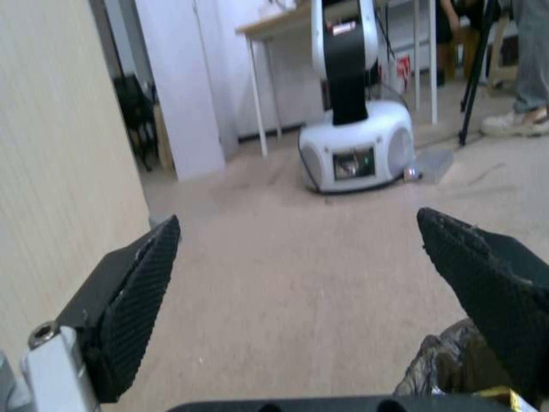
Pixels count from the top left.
<question>is point (385, 75) further away than 1 metre from cam</question>
<answer>yes</answer>
<question>What is the depth value of point (269, 210)? (in m) Roughly is fine.</question>
<answer>Its depth is about 1.2 metres.</answer>
<question>Is point (257, 167) farther from the camera than point (465, 333)?</question>
<answer>yes</answer>
<question>For this image, determine the depth of point (267, 46). (in m) Roughly is fine.</question>
<answer>1.9 metres.</answer>
<question>I need to know which is nearer the camera, point (432, 127) or point (55, 54).</question>
<answer>Point (55, 54) is the nearer one.</answer>
<question>what's the real distance point (465, 333) to point (432, 127)
(in m) Roughly is fine.</question>
<answer>roughly 1.6 metres</answer>
<question>How long would a straight line from point (55, 54) to point (267, 46) be? (in m) Roughly is fine.</question>
<answer>roughly 1.4 metres</answer>
